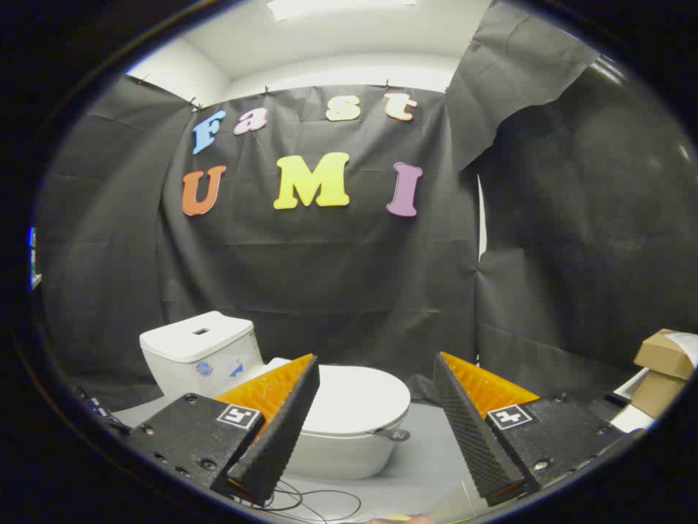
Operator: I need to know which of the tank at x=201, y=354 and point x=270, y=281 is farther from the camera.
Robot: point x=270, y=281
Operator: What's the extra depth of point x=399, y=178 beyond point x=222, y=370 in cm?
Robot: 58
Operator: Figure out whether the wall at x=317, y=292 or point x=528, y=398 is nearer the camera.
Robot: point x=528, y=398
